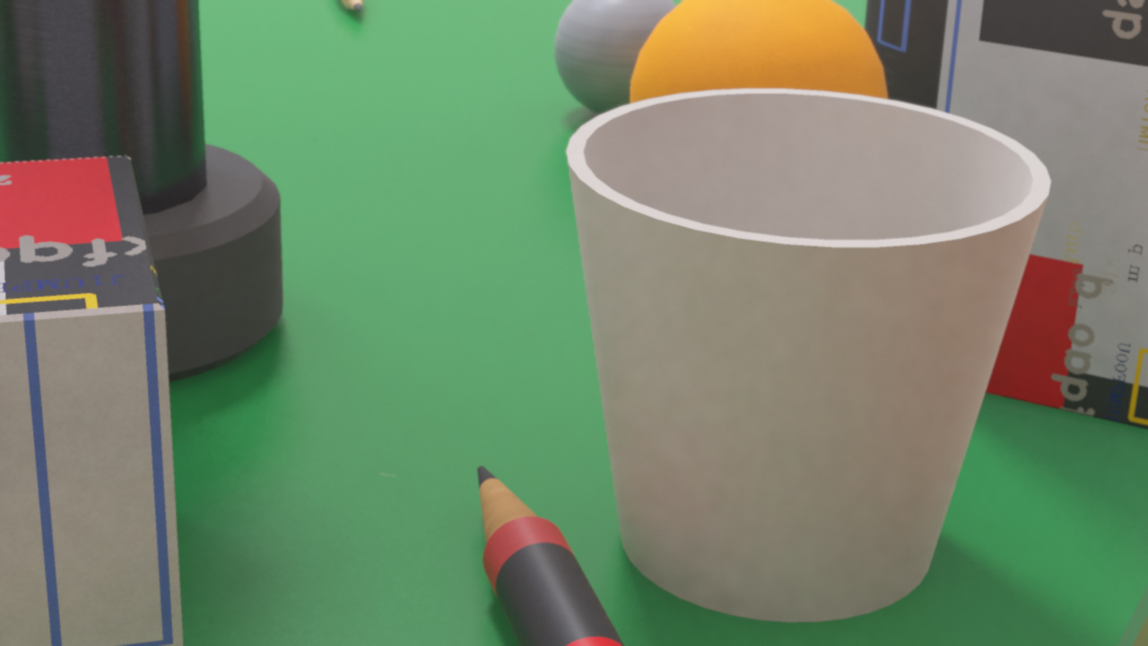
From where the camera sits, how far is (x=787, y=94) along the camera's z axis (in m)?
0.391

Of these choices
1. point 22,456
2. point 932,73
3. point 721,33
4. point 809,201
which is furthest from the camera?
point 932,73

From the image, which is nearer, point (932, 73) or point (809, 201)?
point (809, 201)

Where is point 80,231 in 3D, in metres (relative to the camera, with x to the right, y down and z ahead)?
(-0.081, -0.015, 0.328)

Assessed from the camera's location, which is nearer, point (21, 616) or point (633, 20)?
point (21, 616)

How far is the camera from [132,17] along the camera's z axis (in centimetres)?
42.0

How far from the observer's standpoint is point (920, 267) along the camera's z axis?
321mm

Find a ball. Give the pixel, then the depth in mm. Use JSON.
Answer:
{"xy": [604, 48], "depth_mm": 601}

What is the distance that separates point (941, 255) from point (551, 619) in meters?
0.087

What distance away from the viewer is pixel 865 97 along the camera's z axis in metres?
0.391

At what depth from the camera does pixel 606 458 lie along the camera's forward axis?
0.415 meters

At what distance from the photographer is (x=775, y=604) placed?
357 millimetres

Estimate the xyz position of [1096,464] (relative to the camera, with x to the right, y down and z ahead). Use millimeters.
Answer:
(110, 30, 419)

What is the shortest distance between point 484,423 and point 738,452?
99mm

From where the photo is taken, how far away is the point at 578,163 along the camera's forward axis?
1.144 feet

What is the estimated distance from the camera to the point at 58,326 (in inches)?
11.73

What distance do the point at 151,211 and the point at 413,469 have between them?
87 millimetres

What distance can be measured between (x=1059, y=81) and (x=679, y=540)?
13.5cm
